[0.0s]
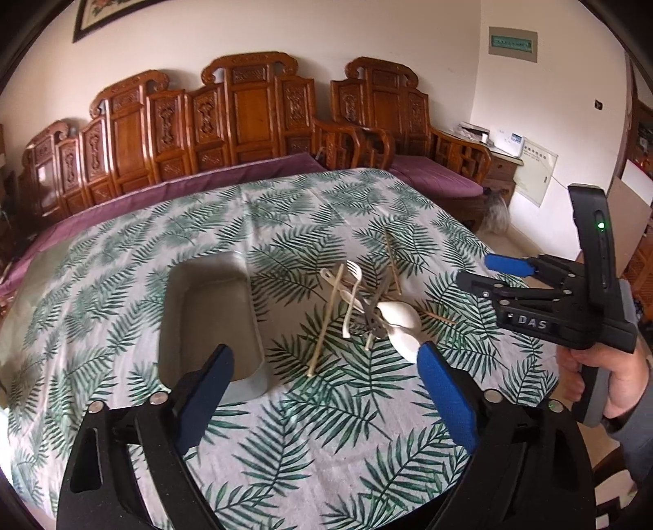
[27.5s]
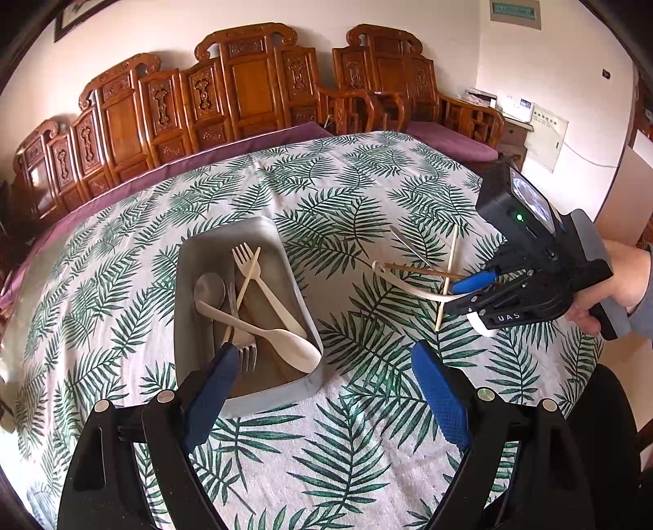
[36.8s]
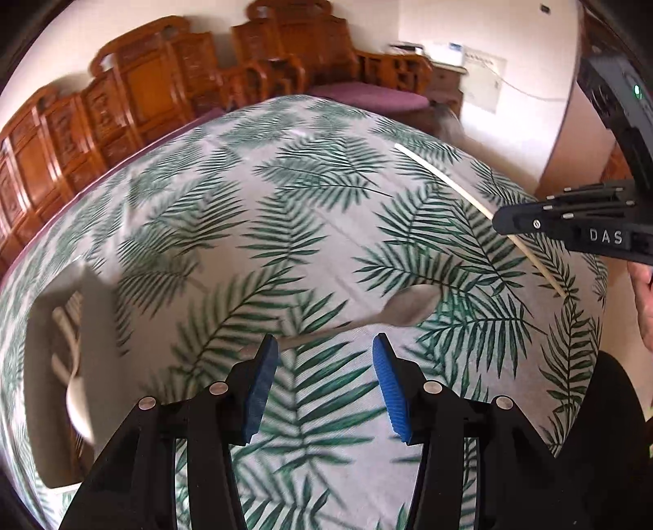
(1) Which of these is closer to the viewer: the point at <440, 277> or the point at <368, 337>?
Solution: The point at <368, 337>
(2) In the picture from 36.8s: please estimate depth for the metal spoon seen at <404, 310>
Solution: 18 cm
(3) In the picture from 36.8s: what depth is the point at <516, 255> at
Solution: 20 cm
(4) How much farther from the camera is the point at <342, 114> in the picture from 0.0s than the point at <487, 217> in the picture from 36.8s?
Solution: 99 cm
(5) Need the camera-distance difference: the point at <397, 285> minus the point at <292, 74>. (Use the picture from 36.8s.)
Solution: -46 cm
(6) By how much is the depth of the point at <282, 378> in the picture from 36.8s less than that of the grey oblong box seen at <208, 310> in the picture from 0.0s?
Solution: 18 cm
